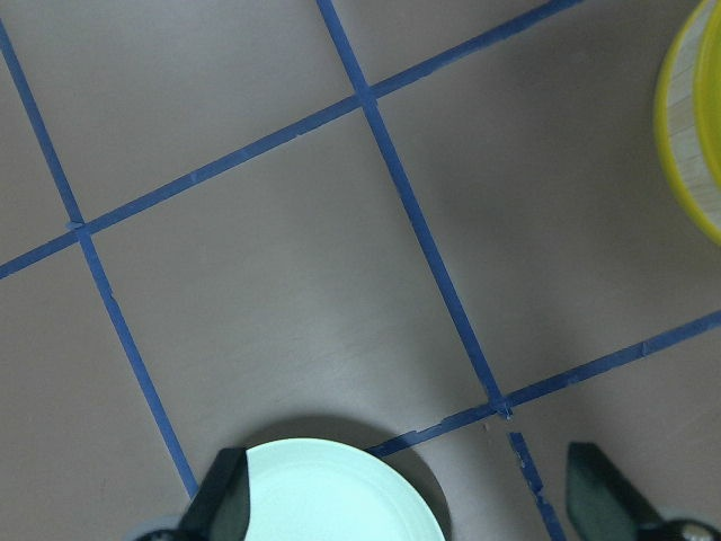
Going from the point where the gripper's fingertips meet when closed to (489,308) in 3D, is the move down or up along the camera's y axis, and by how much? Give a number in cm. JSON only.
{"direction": "up", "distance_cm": 3.2}

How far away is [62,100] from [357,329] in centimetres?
28.6

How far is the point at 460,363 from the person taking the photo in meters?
0.37

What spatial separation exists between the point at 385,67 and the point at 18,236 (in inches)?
12.29

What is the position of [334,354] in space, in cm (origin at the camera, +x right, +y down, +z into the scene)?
(-2.2, 6.0, 38.5)

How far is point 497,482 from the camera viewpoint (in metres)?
0.38

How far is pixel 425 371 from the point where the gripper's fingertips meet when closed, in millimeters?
220

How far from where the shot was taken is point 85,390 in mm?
408

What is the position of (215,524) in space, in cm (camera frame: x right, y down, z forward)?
(-3.3, 5.6, 11.6)

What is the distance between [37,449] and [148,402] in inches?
4.05

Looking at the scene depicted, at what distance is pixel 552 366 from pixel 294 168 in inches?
9.15

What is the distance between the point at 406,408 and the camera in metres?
0.38

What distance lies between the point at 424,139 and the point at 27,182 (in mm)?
308

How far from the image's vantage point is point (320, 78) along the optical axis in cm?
37.7

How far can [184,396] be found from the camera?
39.9 centimetres

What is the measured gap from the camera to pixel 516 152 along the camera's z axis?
1.193 ft

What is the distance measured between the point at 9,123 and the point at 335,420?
0.34 meters

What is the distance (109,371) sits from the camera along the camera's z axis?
1.330 feet

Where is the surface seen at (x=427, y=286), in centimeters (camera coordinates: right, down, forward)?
(4.6, 1.0, 37.5)

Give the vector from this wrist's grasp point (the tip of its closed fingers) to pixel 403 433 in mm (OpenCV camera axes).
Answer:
(17, 60, 221)

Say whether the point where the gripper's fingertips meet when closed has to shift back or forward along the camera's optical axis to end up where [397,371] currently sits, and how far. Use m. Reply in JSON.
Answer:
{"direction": "forward", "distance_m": 0.219}

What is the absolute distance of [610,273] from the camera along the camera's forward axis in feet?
1.18

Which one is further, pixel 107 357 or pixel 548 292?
pixel 107 357

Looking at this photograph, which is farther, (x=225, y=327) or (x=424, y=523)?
(x=225, y=327)

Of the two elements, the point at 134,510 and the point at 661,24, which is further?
the point at 134,510
